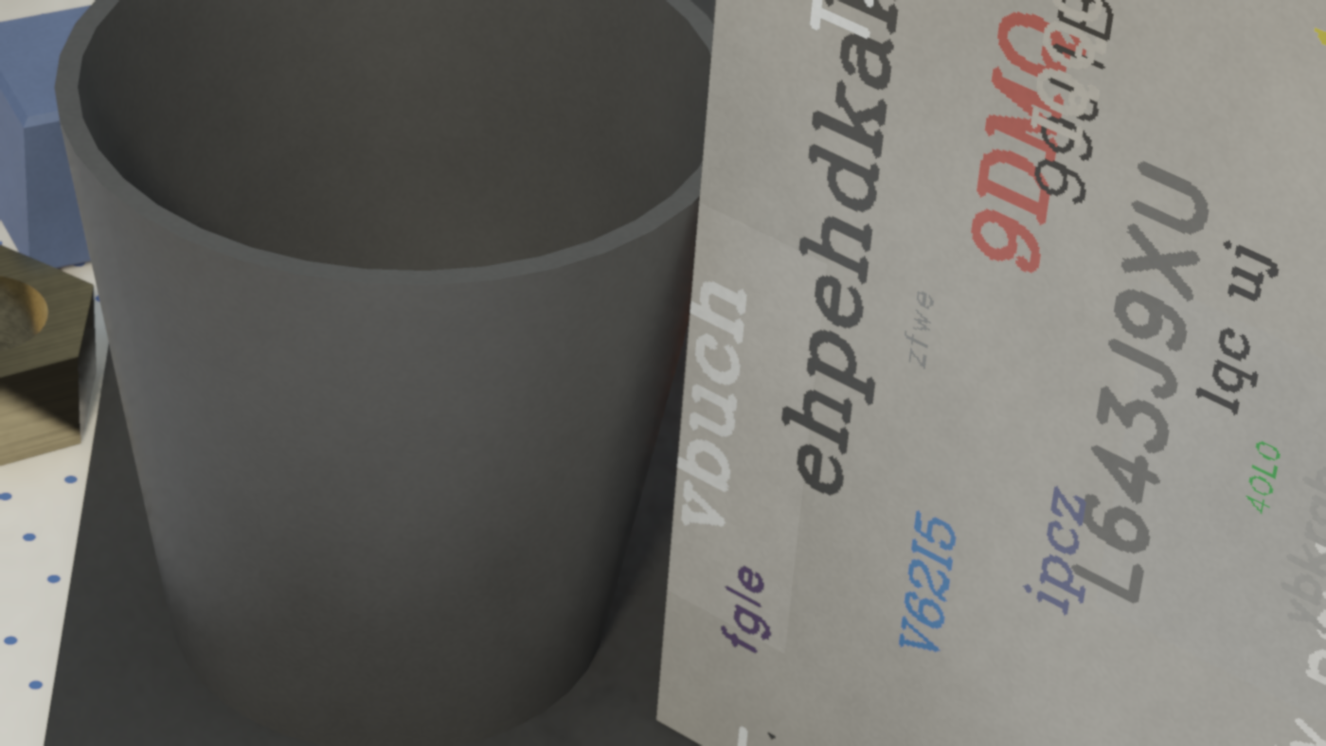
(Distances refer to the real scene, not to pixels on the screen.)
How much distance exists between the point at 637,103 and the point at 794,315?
60mm

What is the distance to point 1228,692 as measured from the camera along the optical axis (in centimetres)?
47.6

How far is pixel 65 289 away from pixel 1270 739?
0.213m

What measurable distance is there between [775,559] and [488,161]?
3.19 inches

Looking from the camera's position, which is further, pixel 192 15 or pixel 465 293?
pixel 192 15

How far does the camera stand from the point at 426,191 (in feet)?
1.849

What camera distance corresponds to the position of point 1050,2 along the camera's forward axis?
0.443 metres

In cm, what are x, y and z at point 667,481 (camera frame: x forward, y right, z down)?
(59.1, 0.1, 1.7)

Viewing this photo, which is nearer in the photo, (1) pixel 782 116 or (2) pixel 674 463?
(1) pixel 782 116

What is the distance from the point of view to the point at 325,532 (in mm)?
508

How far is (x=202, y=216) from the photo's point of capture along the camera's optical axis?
550 millimetres

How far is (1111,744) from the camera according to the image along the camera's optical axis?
0.493 meters

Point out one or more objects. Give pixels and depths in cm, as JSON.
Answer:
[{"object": "cup", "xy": [390, 413], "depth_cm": 49.0}]

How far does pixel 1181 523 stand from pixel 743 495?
0.070 meters

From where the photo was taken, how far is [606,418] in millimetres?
508

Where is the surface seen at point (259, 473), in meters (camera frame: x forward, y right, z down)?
(0.503, -0.052, 0.013)

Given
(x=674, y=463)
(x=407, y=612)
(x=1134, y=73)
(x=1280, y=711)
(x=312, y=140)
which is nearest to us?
(x=1134, y=73)

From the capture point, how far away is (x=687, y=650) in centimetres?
53.6
